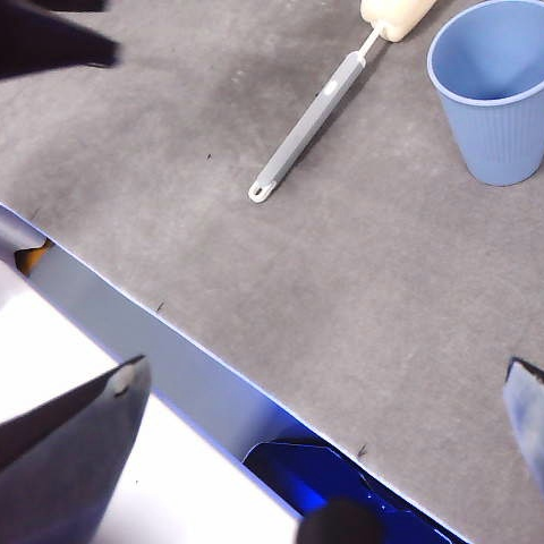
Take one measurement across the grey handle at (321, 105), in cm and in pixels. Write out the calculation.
True size ≈ 16.2 cm
Endpoints: (253, 199), (360, 54)
Apparent size = √((360 - 253)² + (199 - 54)²) = 180 px
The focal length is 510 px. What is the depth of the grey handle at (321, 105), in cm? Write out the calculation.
Depth = focal length · true size / apparent size = 510 · 16.2 / 180 = 45.9 cm
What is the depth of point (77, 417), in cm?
9.6
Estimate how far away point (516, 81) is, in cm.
36.3
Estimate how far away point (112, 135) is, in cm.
56.8
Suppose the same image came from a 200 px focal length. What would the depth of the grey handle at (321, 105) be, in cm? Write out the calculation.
Depth = focal length · true size / apparent size = 200 · 16.2 / 180 = 18.0 cm
